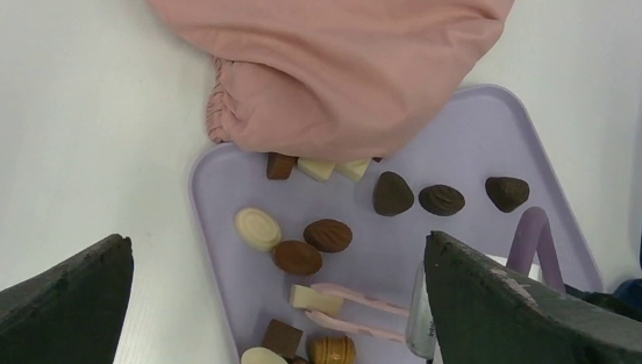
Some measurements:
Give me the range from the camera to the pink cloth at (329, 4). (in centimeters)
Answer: 40.1 cm.
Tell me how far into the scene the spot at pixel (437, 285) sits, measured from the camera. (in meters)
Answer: Looks like 0.138 m.
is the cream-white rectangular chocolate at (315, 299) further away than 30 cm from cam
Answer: yes
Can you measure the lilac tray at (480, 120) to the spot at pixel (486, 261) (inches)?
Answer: About 14.2 in, straight-line.
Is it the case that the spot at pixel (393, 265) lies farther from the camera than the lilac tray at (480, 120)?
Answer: no
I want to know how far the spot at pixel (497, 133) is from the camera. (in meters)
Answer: Around 0.458 m.
